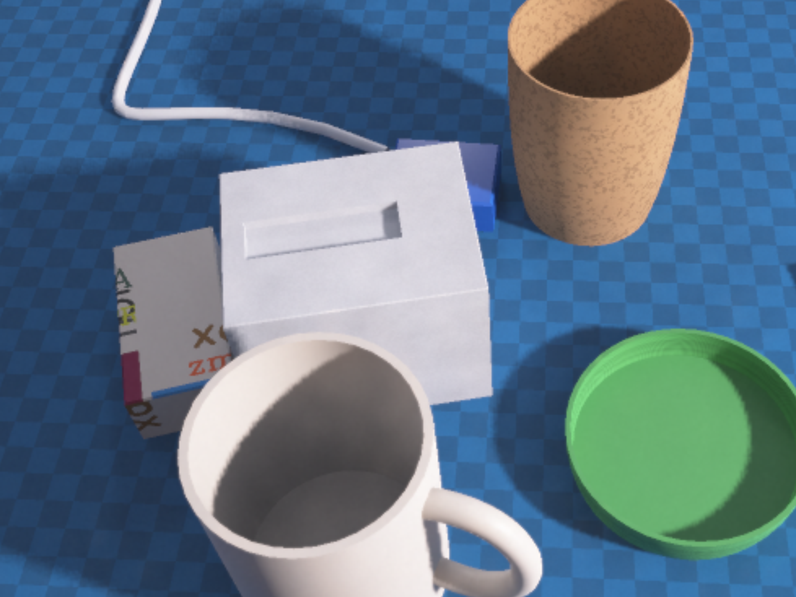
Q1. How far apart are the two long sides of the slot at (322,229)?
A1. 0.018 meters

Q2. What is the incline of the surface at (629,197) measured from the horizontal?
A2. 85 degrees

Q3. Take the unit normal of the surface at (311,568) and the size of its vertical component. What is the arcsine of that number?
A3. 0 degrees

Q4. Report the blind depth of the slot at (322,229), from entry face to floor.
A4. 0.004 meters

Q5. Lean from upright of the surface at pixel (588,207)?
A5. 5 degrees

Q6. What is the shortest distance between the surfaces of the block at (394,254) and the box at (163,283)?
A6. 0.005 meters

